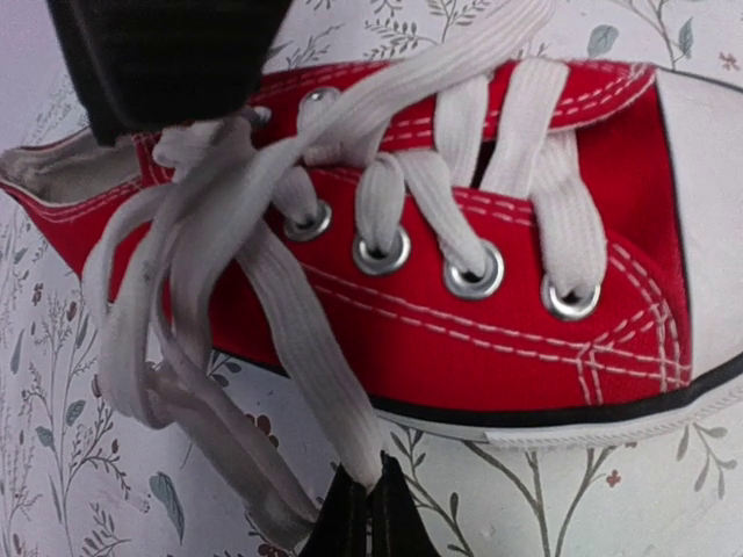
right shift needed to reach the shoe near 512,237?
Yes
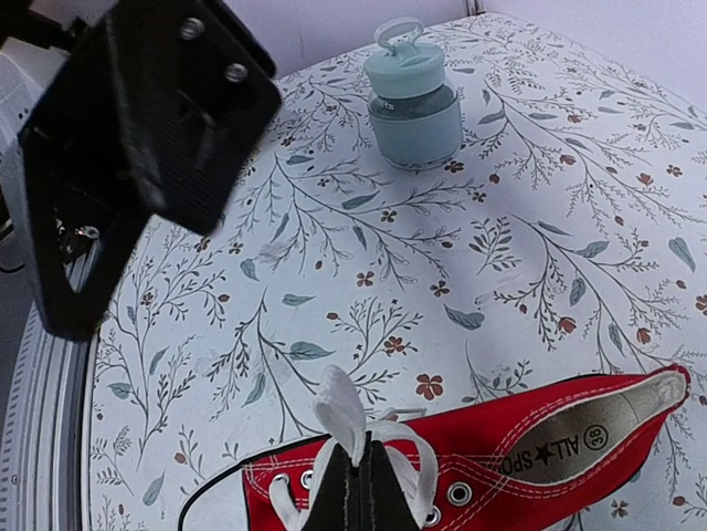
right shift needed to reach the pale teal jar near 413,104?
Yes
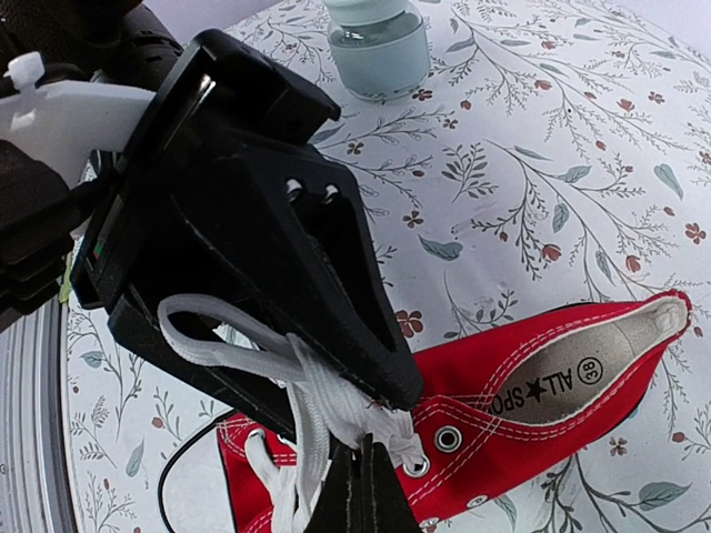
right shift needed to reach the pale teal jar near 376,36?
Yes
